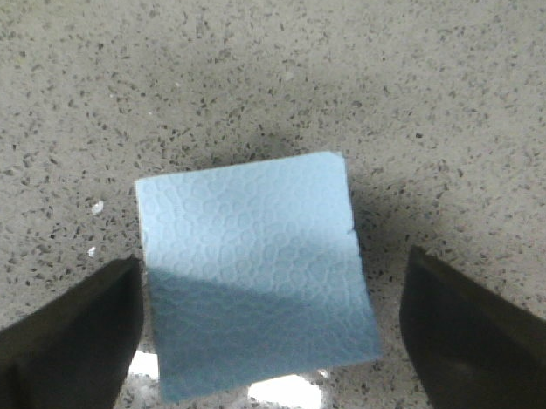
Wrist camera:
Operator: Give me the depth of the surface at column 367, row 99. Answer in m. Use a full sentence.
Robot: The distance between the lens and the surface at column 367, row 99 is 0.189 m.
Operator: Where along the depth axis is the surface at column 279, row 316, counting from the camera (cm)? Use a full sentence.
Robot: The camera sees the surface at column 279, row 316 at a depth of 11.7 cm.
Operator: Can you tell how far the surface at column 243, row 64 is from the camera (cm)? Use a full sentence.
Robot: The camera sees the surface at column 243, row 64 at a depth of 18.5 cm.
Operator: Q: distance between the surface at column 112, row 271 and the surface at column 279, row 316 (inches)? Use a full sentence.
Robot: The actual distance between the surface at column 112, row 271 and the surface at column 279, row 316 is close to 1.8 in.
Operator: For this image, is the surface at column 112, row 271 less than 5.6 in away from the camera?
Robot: yes
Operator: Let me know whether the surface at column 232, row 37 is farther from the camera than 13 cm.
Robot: yes
